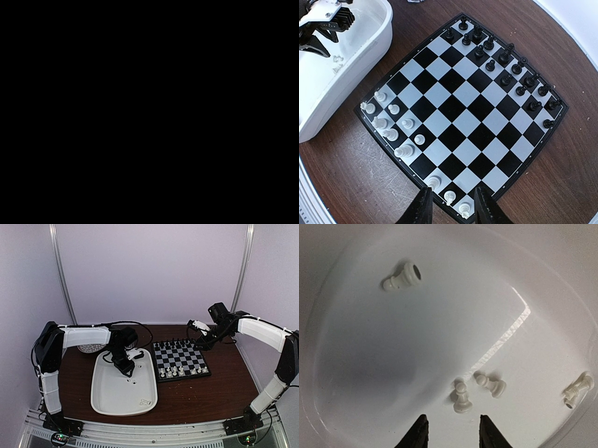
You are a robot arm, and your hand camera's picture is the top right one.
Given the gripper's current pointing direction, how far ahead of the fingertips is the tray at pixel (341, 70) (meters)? 0.135 m
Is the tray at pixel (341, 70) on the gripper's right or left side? Left
